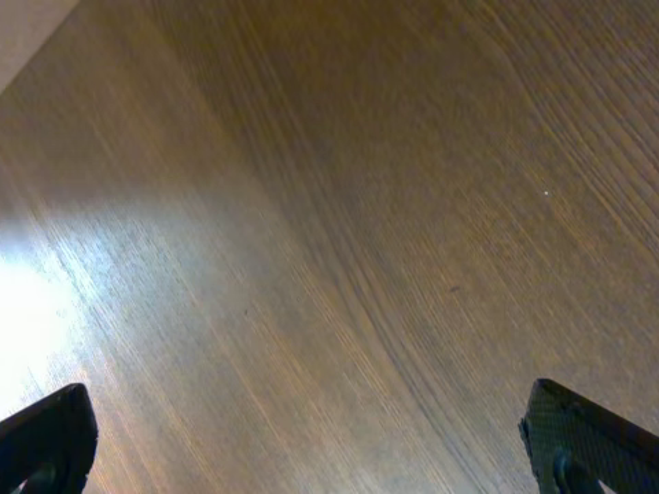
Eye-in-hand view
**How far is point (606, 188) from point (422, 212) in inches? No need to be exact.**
About 4 in, straight-line.

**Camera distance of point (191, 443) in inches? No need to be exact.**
Roughly 14 in.

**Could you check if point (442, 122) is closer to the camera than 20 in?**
yes

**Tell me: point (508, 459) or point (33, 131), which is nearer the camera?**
Point (508, 459) is closer.

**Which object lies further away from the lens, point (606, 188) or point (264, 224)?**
The more distant is point (264, 224).

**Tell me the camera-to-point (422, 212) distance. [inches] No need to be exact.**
Estimated at 12 in.

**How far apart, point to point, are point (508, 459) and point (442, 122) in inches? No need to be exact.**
That's roughly 9 in.

